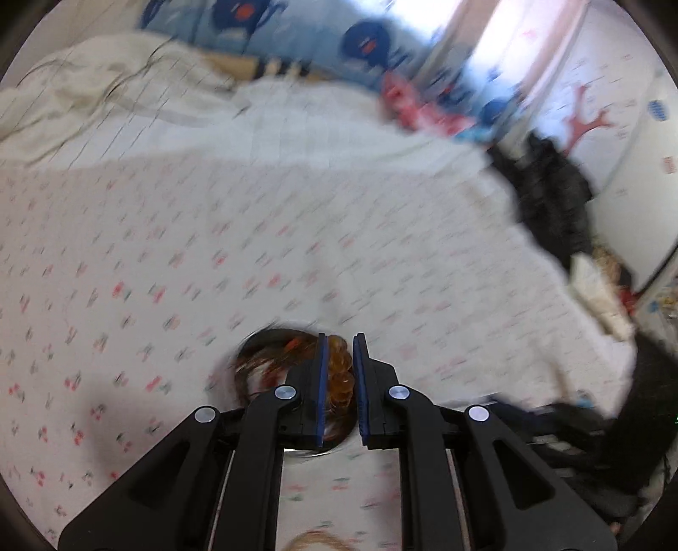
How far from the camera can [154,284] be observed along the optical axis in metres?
0.19

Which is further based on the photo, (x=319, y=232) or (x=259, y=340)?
(x=319, y=232)

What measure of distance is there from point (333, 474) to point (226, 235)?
10.08 inches

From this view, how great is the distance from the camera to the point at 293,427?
6.8 cm

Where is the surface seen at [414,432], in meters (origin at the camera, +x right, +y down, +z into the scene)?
(0.021, 0.043, 0.060)

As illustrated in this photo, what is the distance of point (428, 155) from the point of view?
2.108 feet

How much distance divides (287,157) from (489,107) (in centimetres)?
112.0

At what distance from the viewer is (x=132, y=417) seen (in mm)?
121

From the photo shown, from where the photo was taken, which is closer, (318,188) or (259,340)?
(259,340)

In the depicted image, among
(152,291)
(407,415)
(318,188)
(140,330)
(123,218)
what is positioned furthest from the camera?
(318,188)

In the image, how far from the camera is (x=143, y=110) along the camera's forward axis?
355mm

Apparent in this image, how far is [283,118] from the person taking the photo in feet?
1.51

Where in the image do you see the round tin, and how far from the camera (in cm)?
(253, 360), 15.8 cm

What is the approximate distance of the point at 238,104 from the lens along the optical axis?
0.51 metres

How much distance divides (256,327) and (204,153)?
313mm

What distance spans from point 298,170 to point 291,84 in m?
0.49

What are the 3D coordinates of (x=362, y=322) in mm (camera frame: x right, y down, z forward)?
(25, 47, 259)

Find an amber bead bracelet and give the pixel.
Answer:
(340, 376)

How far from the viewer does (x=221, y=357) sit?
0.622 ft

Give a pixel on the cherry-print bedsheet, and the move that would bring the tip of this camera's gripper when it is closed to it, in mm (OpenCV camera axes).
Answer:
[168,254], offset (-166, -56, 90)
